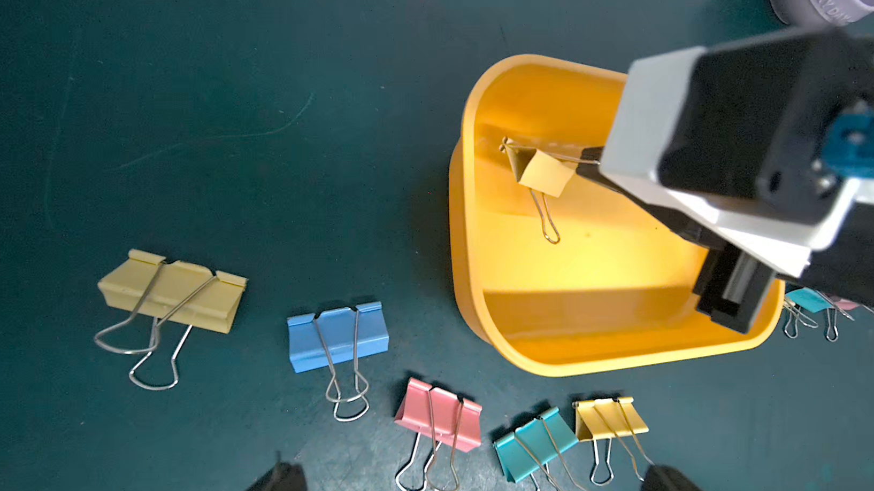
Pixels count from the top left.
- teleop check: sideways distance from claw to the pink binder clip at (442, 417)?
- 19 mm to the left.
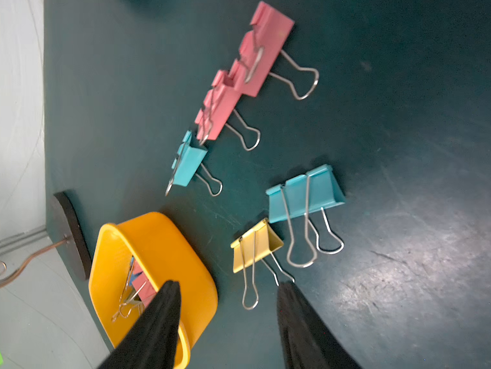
- teleop check: sideways distance from claw to the pink clip at (259, 51)?
- 24 mm to the right.
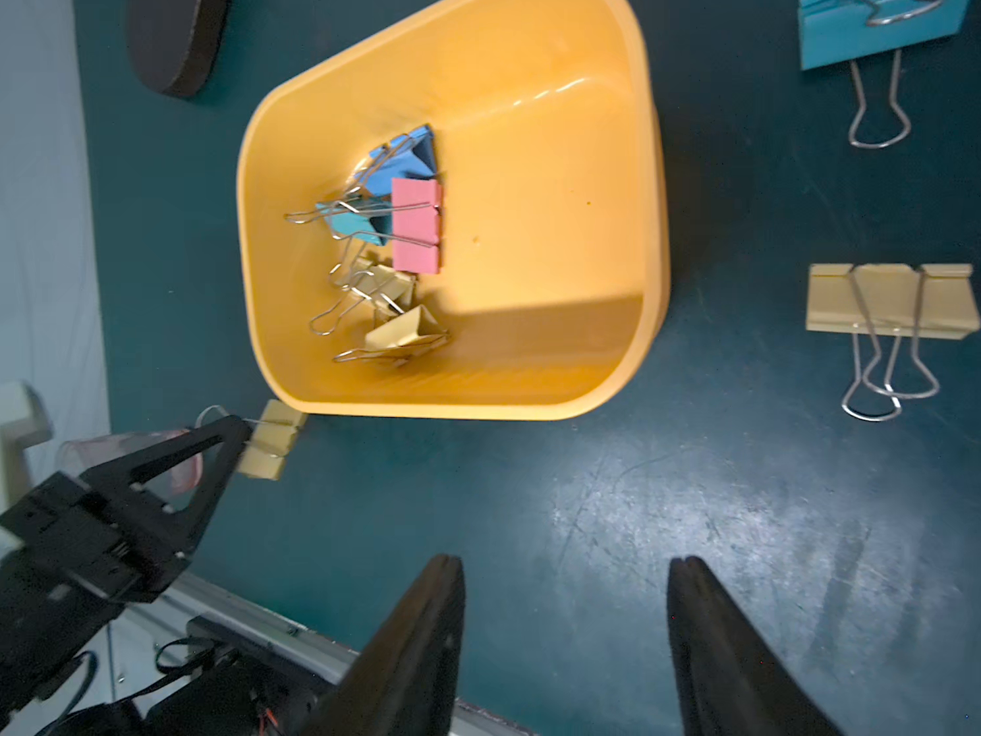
- teleop check: sideways distance from claw to the blue clip at (900, 6)?
- 124 mm to the right.
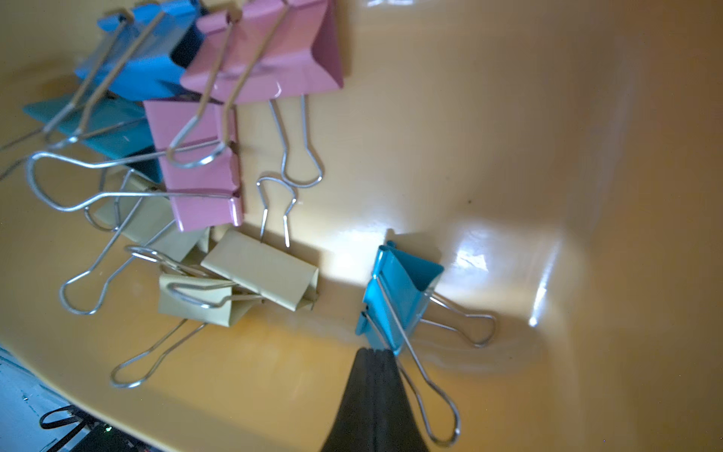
- teleop check: sideways distance from claw to the pink clip at (199, 212)?
- 78 mm to the left.
